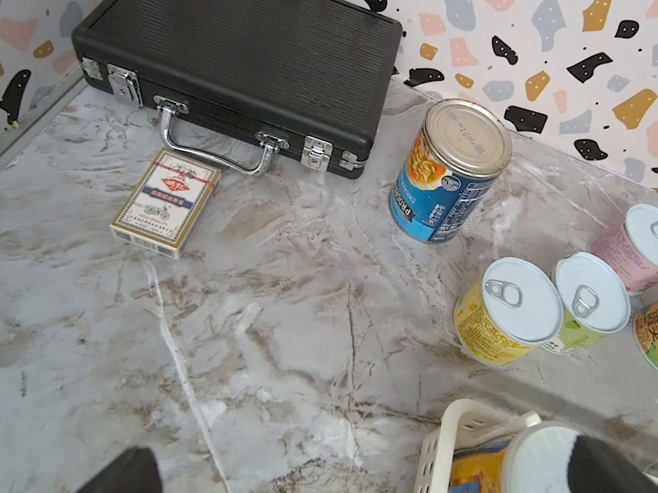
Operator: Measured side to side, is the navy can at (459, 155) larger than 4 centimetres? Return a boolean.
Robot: True
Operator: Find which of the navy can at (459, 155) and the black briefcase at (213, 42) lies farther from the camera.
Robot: black briefcase
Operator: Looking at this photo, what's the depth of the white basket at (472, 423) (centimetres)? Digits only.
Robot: 29.1
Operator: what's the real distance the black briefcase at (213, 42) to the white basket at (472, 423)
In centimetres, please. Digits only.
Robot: 39.8
